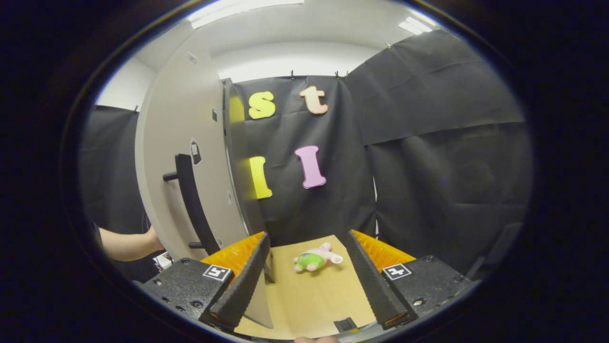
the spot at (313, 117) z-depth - 39.5 inches.
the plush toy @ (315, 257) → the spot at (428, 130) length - 33.0 inches.
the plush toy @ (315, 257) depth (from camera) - 20.8 inches.
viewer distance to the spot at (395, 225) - 32.4 inches.
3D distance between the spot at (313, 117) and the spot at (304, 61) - 26.8 inches.
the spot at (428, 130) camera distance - 20.8 inches.
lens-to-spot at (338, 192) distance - 38.6 inches.
